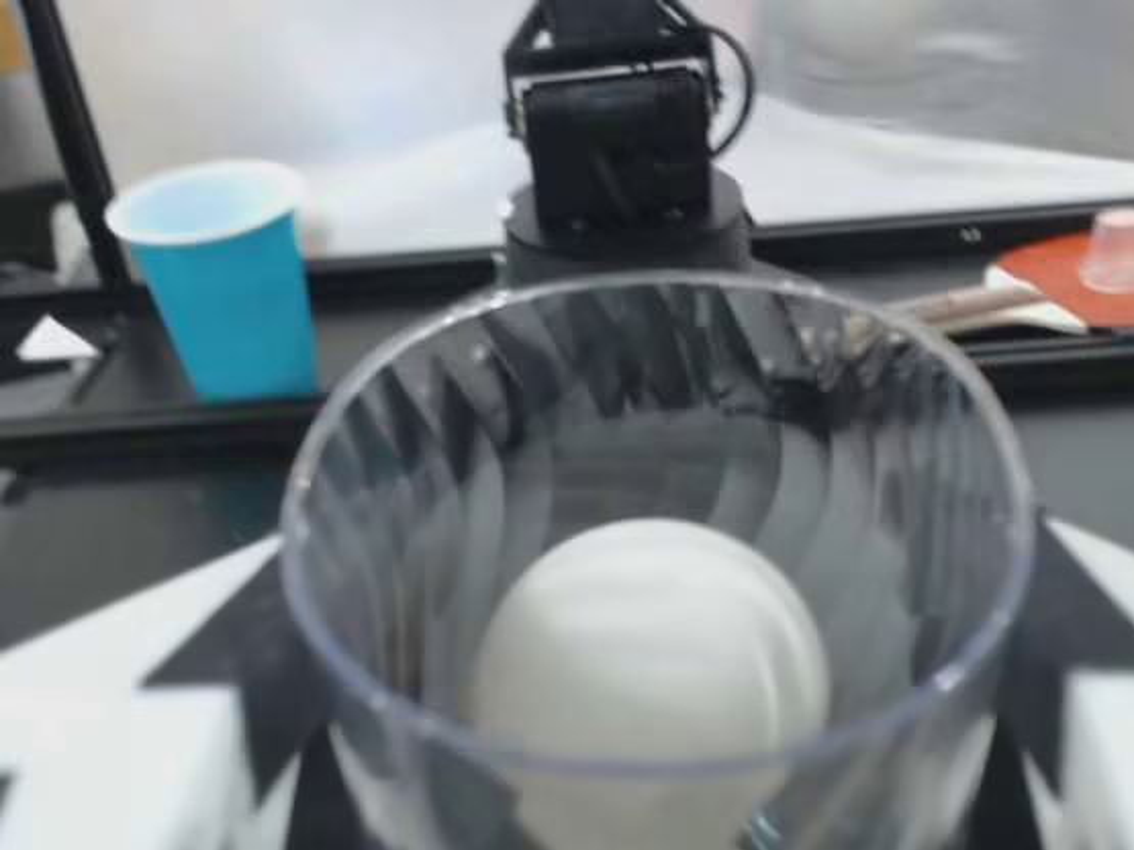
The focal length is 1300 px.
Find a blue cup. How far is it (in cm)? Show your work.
Pixel: (215, 276)
Edge pixels: (200, 165), (220, 399)
Apparent size = sqrt((220 - 200)**2 + (399 - 165)**2) = 235 px
True size ~ 11.8 cm
Depth = focal length * true size / apparent size = 1300 * 11.8 / 235 = 65.3 cm
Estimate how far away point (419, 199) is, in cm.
91.3
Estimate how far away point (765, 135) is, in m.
0.96
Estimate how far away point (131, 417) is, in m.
0.65
